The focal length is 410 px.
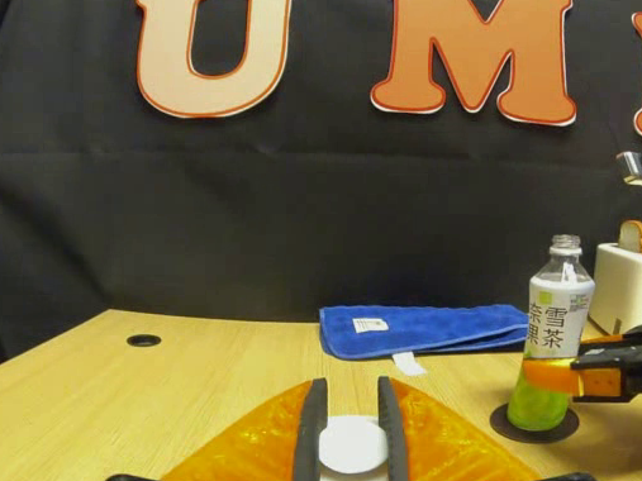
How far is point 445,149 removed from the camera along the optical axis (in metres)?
0.601

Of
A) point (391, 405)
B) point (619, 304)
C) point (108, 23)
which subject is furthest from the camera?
point (108, 23)

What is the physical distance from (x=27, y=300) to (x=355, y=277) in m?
0.621

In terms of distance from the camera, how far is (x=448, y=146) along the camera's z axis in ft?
1.966

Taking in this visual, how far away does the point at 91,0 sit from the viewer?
21.47 inches

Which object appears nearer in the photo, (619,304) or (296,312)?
(619,304)

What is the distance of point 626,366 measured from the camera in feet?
0.703

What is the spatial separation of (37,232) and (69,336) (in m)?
0.229

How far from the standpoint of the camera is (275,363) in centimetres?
53.0

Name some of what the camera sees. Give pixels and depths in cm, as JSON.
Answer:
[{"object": "wooden table", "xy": [81, 405], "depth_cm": 34.9}, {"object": "coaster", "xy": [559, 431], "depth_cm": 31.2}, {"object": "white teacup lid", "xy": [351, 449], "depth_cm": 10.3}, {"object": "folded blue cloth", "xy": [421, 328], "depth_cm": 59.3}]

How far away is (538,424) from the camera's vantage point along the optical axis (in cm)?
31.8

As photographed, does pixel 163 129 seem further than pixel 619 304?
Yes

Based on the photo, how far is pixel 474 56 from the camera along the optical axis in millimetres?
554

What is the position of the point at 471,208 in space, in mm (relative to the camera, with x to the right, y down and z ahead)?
(242, -57, 619)

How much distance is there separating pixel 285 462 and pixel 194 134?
24.40 inches

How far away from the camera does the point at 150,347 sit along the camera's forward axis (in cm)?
54.4

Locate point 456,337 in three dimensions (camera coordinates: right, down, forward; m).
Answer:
(0.192, 0.161, 0.546)

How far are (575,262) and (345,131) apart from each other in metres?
0.424
